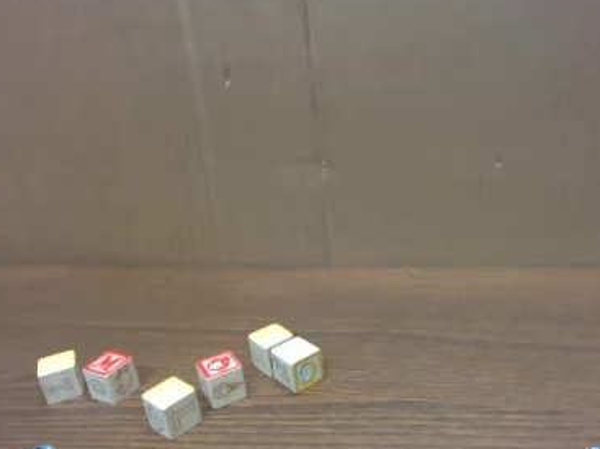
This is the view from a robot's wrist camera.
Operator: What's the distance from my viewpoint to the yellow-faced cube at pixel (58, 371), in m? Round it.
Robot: about 0.44 m
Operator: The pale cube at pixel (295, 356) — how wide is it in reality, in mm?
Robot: about 41 mm
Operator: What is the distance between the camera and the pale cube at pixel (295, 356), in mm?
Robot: about 427 mm
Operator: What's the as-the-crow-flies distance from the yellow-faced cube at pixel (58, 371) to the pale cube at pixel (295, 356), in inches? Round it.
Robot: about 8 in
